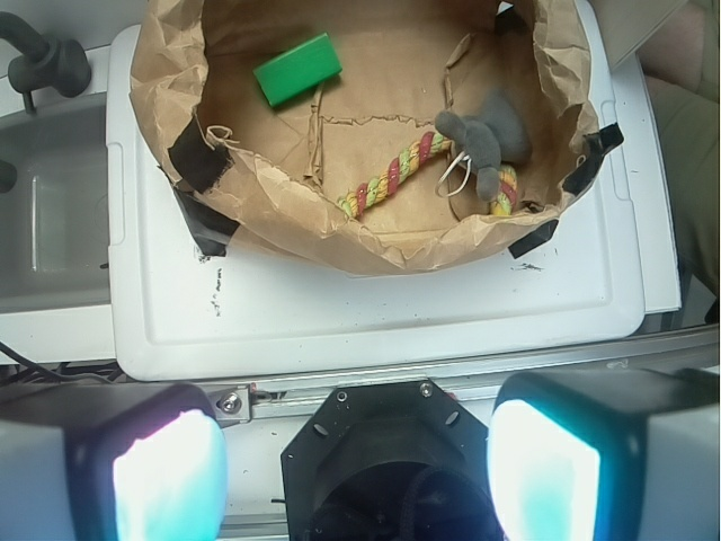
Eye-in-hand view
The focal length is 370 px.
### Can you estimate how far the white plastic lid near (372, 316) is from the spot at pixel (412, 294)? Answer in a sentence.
From the spot at pixel (412, 294) to the white plastic lid near (372, 316) it is 1.3 inches.

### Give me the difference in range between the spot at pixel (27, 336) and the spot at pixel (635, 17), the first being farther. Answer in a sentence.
Relative to the spot at pixel (635, 17), the spot at pixel (27, 336) is further back by 1.7 inches.

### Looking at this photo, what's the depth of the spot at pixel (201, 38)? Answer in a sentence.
Measured from the camera, the spot at pixel (201, 38) is 7.6 inches away.

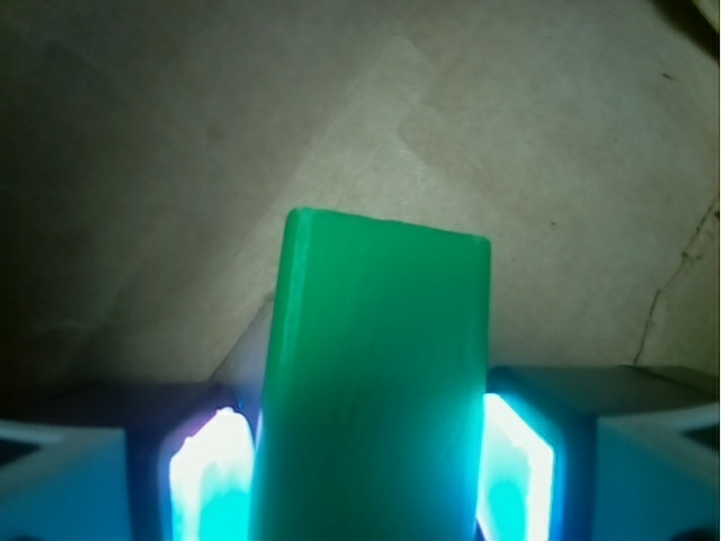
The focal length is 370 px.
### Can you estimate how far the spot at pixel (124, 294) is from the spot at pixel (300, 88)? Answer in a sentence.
From the spot at pixel (300, 88) to the spot at pixel (124, 294) it is 2.0 inches.

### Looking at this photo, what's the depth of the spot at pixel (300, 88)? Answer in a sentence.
Measured from the camera, the spot at pixel (300, 88) is 2.8 inches away.

